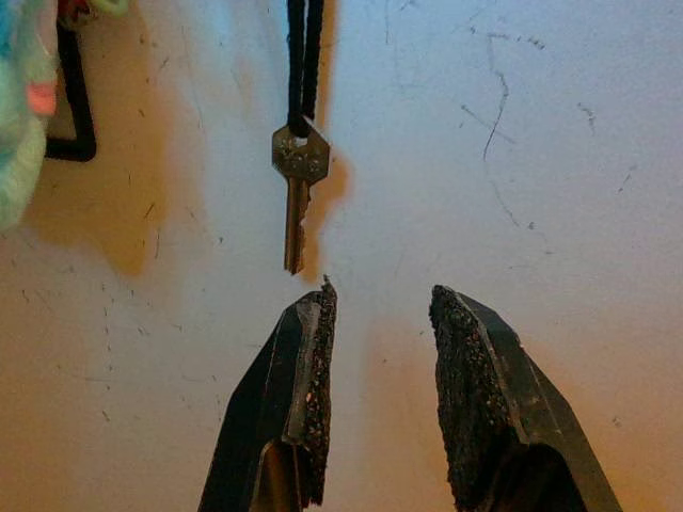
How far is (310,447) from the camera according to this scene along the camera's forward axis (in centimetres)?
6.9

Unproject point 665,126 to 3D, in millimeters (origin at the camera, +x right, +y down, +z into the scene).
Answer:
(93, -36, 123)

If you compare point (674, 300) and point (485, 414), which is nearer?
point (485, 414)

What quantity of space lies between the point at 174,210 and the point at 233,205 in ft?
0.08

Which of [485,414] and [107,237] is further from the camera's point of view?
[107,237]

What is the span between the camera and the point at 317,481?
2.86 inches

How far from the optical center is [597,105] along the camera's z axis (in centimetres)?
12.4

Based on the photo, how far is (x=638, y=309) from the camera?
14.2 centimetres

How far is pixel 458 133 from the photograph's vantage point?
0.440 feet

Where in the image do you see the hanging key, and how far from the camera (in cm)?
(297, 187), 14.6 cm

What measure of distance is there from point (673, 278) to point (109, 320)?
21.5 centimetres

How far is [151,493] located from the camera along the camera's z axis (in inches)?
8.94

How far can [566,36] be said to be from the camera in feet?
0.39

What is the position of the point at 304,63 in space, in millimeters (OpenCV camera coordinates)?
(-11, -57, 130)

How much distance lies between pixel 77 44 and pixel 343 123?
93mm

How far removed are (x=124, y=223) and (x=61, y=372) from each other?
3.70 inches

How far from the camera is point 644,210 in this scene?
0.432 feet
